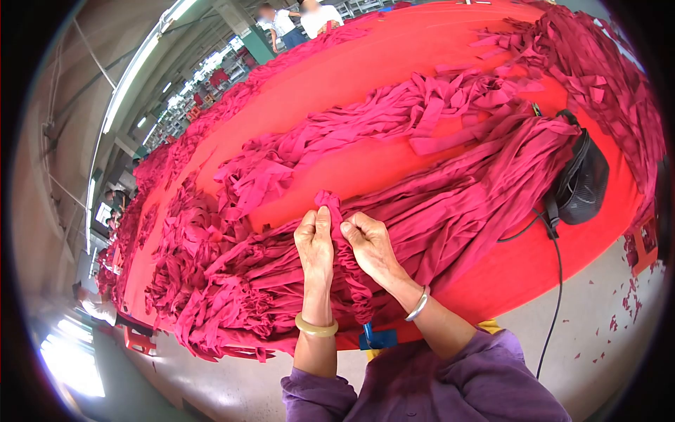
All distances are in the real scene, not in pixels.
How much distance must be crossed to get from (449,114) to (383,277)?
1.560 ft

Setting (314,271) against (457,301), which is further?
(457,301)

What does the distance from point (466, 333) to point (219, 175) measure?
0.954 metres

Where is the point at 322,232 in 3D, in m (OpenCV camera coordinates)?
(-0.028, 0.030, 0.295)

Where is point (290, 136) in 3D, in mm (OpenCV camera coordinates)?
(-177, -247, 685)

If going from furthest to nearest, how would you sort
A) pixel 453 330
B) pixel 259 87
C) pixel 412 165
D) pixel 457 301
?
pixel 259 87 > pixel 412 165 > pixel 457 301 > pixel 453 330

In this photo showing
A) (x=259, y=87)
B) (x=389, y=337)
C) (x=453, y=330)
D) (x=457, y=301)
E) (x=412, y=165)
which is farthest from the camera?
(x=259, y=87)

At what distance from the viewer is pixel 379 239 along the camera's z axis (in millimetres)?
282

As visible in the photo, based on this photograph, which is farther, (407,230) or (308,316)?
(407,230)

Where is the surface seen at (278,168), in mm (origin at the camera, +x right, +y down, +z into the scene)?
(-197, -126, 631)

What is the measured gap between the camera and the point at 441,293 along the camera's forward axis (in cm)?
33.3

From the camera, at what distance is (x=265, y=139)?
0.781 m

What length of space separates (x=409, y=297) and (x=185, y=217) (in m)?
1.006

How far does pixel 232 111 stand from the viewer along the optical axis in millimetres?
1380

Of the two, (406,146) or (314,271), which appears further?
(406,146)

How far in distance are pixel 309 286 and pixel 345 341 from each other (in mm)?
174

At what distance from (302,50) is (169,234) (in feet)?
5.127

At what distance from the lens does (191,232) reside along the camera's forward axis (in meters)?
0.648

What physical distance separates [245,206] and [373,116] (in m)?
0.467

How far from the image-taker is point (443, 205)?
363mm

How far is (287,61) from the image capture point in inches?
54.66

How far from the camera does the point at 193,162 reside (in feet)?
4.412

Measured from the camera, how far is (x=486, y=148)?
1.201 feet
